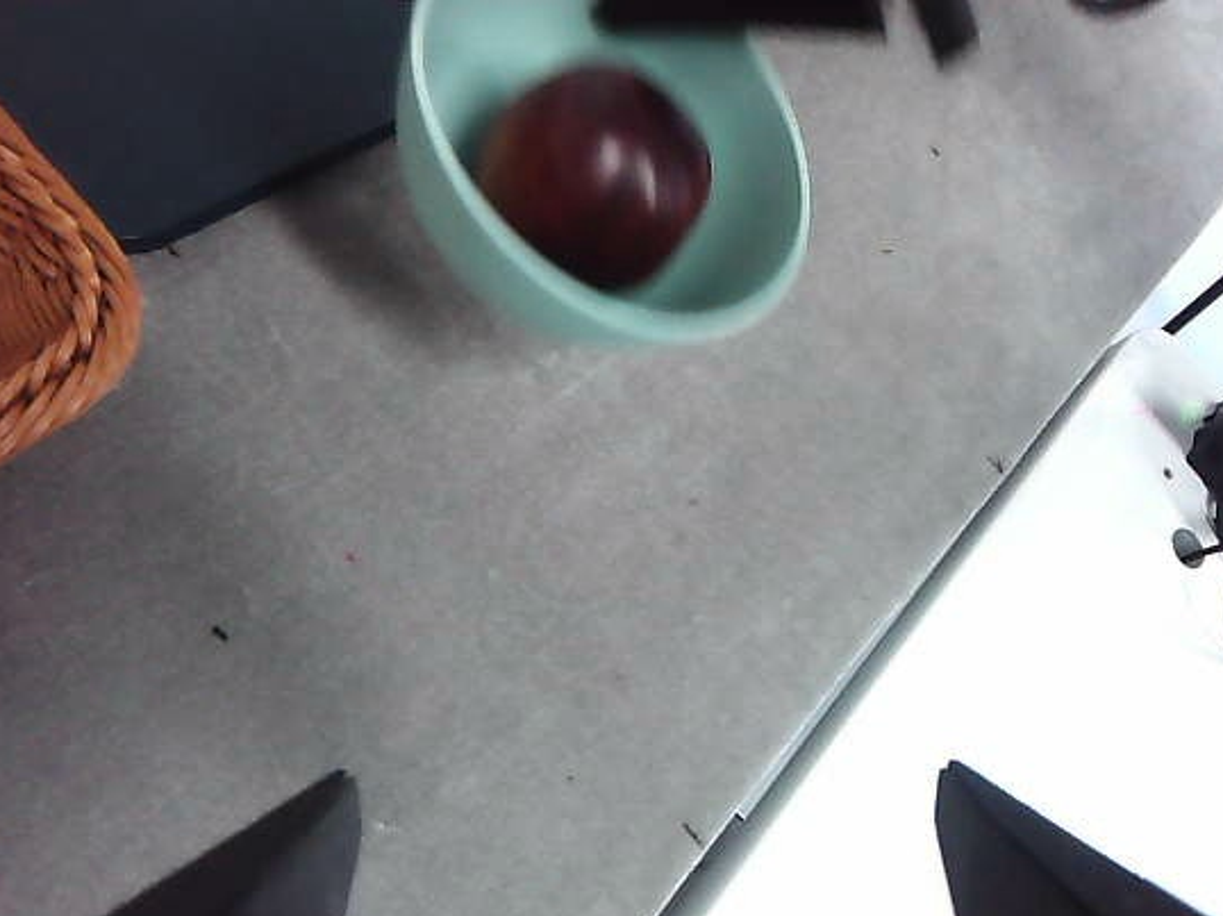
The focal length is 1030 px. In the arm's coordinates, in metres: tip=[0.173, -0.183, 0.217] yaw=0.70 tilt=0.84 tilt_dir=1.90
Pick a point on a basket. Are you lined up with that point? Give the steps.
Basket: at (10, 298)
Spot straight below the gripper: (395, 912)
Gap right in the picture ~ -0.118 m
Gap up in the picture ~ 0.140 m
Picture right, in the arm's axes = (cos(yaw), sin(yaw)) = (cos(0.70), sin(0.70)) = (0.765, 0.644)
Picture up, in the arm's axes = (-sin(yaw), cos(yaw)) = (-0.644, 0.765)
Move = gap right * picture right + gap up * picture up = -0.118 * (0.765, 0.644) + 0.140 * (-0.644, 0.765) = (-0.180, 0.031) m
Target = tip + move = (0.173, -0.183) + (-0.180, 0.031) = (-0.007, -0.152) m
Distance to move = sqrt((-0.180)**2 + 0.031**2) = 0.183 m
Lined up (within 0.02 m)? 0.183 >= 0.02, so no
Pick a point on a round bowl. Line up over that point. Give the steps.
Round bowl: at (753, 239)
Spot straight below the gripper: (395, 912)
Gap right in the picture ~ 0.083 m
Gap up in the picture ~ 0.203 m
Picture right, in the arm's axes = (cos(yaw), sin(yaw)) = (cos(0.70), sin(0.70)) = (0.765, 0.644)
Picture up, in the arm's axes = (-sin(yaw), cos(yaw)) = (-0.644, 0.765)
Move = gap right * picture right + gap up * picture up = 0.083 * (0.765, 0.644) + 0.203 * (-0.644, 0.765) = (-0.067, 0.209) m
Target = tip + move = (0.173, -0.183) + (-0.067, 0.209) = (0.106, 0.026) m
Distance to move = sqrt((-0.067)**2 + 0.209**2) = 0.219 m
Lined up to begin with (within 0.02 m)? 0.219 >= 0.02, so no
